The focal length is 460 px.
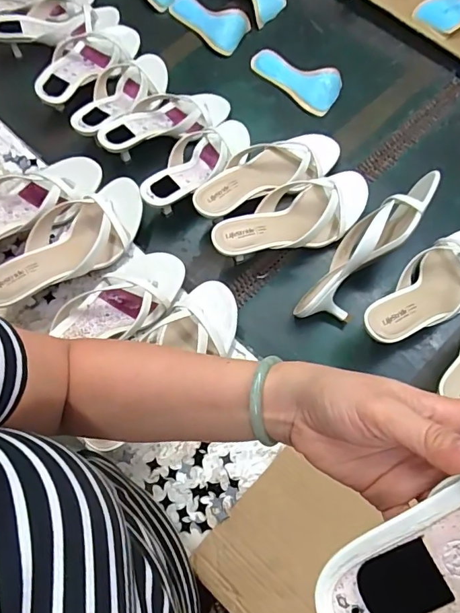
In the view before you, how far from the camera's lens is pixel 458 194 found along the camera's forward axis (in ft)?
2.391

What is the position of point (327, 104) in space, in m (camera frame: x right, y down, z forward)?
(0.166, -0.342, 0.807)

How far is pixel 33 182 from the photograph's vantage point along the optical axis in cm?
66.8

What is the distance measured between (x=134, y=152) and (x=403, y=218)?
41.7 centimetres

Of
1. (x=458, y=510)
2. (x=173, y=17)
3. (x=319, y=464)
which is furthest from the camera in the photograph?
(x=173, y=17)

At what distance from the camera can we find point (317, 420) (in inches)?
10.26

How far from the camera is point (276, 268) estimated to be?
677 millimetres

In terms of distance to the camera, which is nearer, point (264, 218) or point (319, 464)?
point (319, 464)

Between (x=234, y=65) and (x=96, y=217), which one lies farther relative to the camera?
(x=234, y=65)

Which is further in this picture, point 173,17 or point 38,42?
point 173,17

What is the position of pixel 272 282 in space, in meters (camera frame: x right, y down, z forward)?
(0.061, -0.033, 0.672)

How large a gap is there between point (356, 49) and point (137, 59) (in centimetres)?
38.8

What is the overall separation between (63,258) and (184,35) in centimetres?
54.1

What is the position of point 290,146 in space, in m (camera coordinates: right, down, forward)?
(0.095, -0.249, 0.737)

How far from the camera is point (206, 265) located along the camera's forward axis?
2.245ft

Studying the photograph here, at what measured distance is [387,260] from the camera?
688 mm

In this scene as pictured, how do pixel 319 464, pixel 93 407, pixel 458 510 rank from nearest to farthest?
1. pixel 458 510
2. pixel 319 464
3. pixel 93 407

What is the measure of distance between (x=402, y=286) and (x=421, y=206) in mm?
106

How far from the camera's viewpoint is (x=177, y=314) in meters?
0.566

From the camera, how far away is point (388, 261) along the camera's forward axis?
688 mm

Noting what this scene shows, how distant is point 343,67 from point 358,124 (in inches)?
4.67

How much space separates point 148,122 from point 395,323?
1.601 feet

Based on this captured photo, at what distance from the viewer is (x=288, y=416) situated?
282 mm
